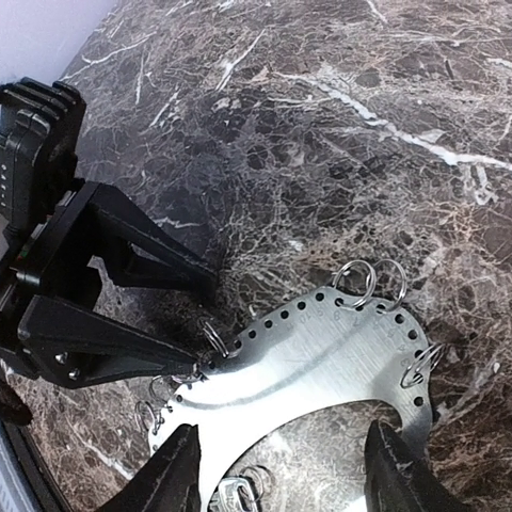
The lateral move that lines the hand up with the plate at (313, 357) is 0.014 meters to the right.
The lateral move that lines the hand up with the key at (229, 497) is 0.026 meters to the left.
The axial distance from the jaws to the key at (229, 497) is 0.027 meters.
From the hand camera's perspective, the key at (229, 497) is offset from the gripper centerline by 0.090 meters down.
The range from the camera to the plate at (313, 357) is 0.160 meters.
